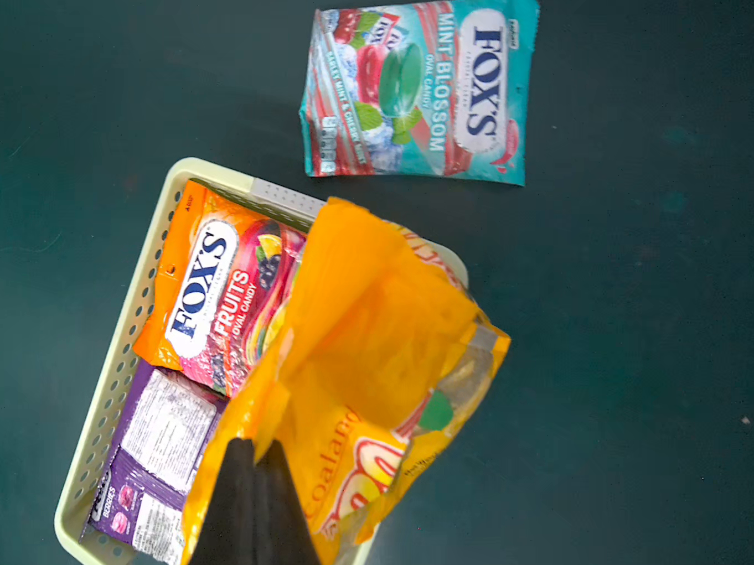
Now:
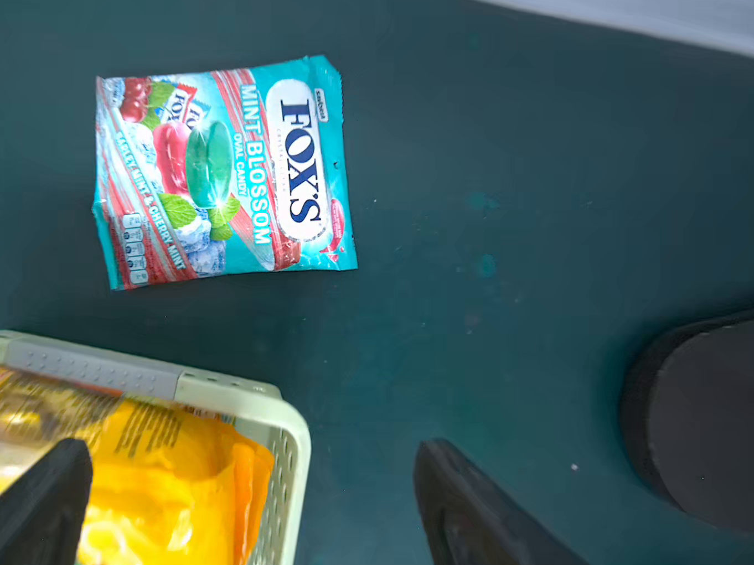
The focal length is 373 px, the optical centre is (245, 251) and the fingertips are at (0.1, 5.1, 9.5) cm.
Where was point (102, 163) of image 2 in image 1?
[311, 76]
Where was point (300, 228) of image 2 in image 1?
[474, 140]
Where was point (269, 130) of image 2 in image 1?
[460, 52]
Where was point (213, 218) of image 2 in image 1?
[396, 125]
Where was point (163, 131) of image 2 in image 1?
[365, 51]
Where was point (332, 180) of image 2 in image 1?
[513, 103]
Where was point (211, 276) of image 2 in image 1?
[386, 174]
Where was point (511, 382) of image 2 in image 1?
[681, 322]
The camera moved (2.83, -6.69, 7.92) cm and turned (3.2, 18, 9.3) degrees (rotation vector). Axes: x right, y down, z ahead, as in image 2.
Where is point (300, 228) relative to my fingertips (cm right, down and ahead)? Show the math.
Match in image 1: (474, 140)
Lens distortion: small, but non-square pixels can throw off triangulation
Depth by eye ≈ 24.6 cm
Right of the camera = (x - centre x) * depth / focal length = (300 - 245) * 24.6 / 373 = 3.6 cm
Down from the camera = (y - centre y) * depth / focal length = (228 - 251) * 24.6 / 373 = -1.5 cm
From the fingertips = (right, down, depth) - fingertips = (3.6, -1.5, 24.6) - (0.1, 5.1, 9.5) = (3.5, -6.6, 15.1) cm
Is that point where the fingertips would close? no
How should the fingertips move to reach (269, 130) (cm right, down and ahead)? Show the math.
Match in image 1: (460, 52)
Lens distortion: small, but non-square pixels can throw off triangulation
Depth by eye ≈ 24.6 cm
Right of the camera ≈ 1.6 cm
Down from the camera ≈ -7.5 cm
From the fingertips = (right, down, depth) - fingertips = (1.6, -7.5, 24.6) - (0.1, 5.1, 9.5) = (1.5, -12.6, 15.1) cm
Is that point where the fingertips would close? no
